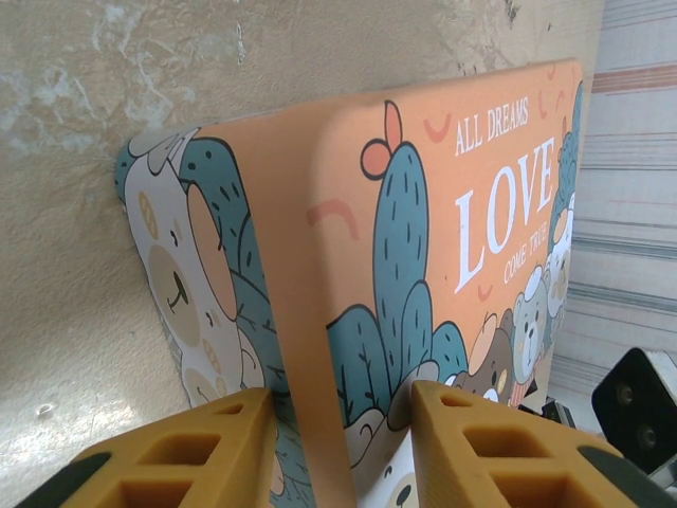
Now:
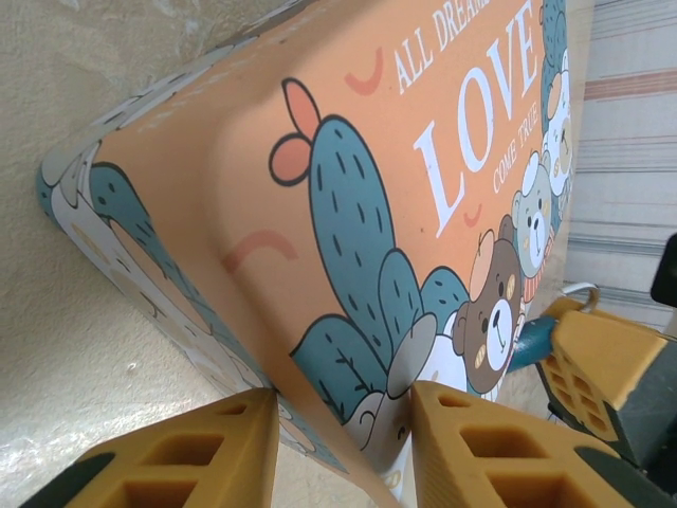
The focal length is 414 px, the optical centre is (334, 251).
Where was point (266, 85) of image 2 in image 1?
moved
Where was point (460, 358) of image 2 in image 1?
hidden
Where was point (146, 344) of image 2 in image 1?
[63, 383]
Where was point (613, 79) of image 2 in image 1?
[622, 72]
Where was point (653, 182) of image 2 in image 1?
[660, 181]
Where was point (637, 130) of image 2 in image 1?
[646, 126]
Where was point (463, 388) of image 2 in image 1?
hidden
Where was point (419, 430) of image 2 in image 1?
on the gripper
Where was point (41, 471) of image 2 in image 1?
out of view
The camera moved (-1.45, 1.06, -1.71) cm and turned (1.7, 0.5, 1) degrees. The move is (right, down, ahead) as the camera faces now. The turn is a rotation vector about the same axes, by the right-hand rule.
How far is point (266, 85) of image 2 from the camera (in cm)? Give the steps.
Same point in image 1: it moved, so can't triangulate
Depth by eye ≈ 5.5 cm
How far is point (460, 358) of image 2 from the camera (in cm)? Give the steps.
Same point in image 1: hidden, so can't triangulate
Depth by eye ≈ 10.9 cm
